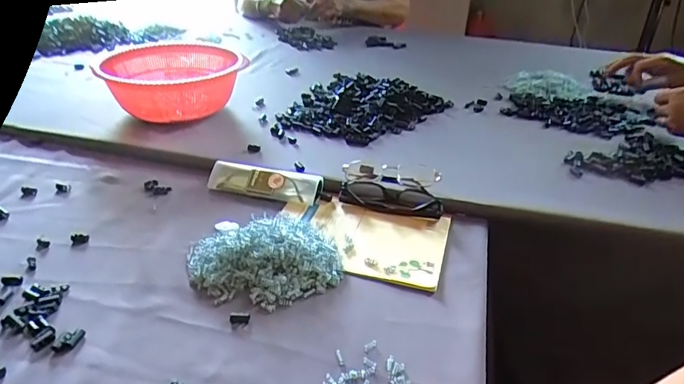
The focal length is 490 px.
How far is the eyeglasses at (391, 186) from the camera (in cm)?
63.5
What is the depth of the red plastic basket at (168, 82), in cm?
85.4
